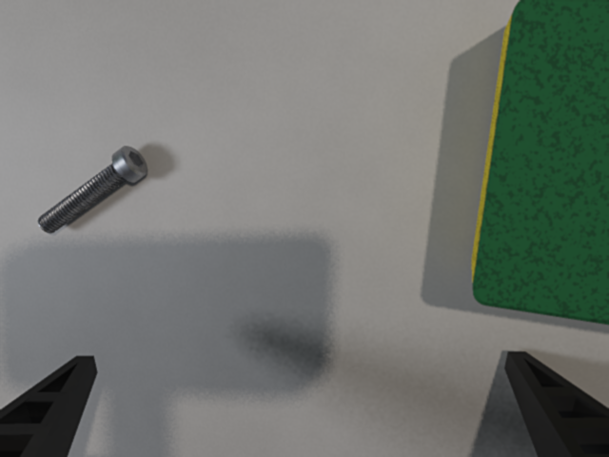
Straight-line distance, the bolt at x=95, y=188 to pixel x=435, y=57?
9.3 cm
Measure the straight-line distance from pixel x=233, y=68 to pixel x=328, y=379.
8.5 cm
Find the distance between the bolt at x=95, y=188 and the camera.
15.6 cm
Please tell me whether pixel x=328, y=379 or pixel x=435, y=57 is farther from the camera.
pixel x=328, y=379
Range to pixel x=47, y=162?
16.7 cm
